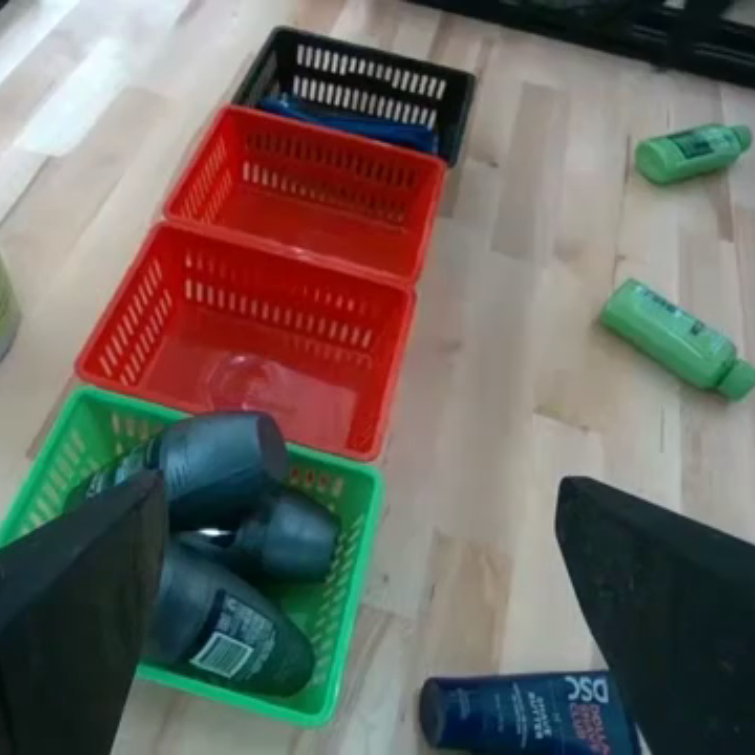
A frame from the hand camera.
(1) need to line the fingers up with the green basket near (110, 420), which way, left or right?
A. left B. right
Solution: A. left
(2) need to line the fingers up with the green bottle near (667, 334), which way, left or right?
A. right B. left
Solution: A. right
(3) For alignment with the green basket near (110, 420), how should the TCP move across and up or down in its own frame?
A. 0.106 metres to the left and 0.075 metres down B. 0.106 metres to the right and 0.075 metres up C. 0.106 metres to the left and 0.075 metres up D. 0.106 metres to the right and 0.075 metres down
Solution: A. 0.106 metres to the left and 0.075 metres down
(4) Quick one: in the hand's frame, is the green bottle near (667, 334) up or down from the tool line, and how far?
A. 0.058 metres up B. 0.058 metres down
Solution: B. 0.058 metres down
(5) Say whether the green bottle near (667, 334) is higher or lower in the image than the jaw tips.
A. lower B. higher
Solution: B. higher
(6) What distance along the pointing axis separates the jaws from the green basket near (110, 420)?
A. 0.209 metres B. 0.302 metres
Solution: A. 0.209 metres
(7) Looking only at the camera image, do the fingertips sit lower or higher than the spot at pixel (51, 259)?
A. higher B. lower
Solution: B. lower
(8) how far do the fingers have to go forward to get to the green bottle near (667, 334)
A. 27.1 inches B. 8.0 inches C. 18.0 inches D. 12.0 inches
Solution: D. 12.0 inches
